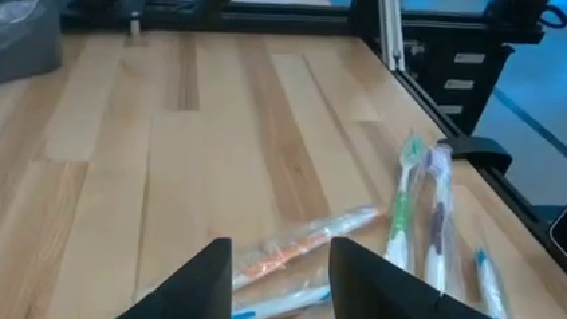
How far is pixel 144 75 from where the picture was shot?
457 millimetres

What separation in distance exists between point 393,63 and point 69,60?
379 mm

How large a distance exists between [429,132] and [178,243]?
0.271m

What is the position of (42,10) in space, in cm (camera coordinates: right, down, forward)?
(-24.4, -15.1, 42.4)

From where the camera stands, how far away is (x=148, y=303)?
0.066 m

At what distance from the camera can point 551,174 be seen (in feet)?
6.548

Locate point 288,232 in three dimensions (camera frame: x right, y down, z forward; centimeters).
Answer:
(0.3, 4.9, 29.0)

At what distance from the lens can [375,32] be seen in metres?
0.606

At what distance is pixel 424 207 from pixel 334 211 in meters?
0.071

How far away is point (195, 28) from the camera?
1.902 ft

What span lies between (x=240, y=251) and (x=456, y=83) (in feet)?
1.766

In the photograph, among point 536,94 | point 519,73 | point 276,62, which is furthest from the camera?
point 519,73

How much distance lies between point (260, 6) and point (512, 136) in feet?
6.592

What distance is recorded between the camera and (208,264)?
84 mm

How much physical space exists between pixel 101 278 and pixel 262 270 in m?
0.094

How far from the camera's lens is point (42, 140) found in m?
0.342

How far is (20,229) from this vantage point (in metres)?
0.260

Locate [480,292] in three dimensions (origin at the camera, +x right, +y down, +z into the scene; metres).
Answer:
(0.119, 0.081, 0.268)

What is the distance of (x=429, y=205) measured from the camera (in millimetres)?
334

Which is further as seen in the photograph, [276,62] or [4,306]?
[276,62]

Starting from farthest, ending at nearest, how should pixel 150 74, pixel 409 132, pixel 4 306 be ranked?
pixel 150 74 → pixel 409 132 → pixel 4 306
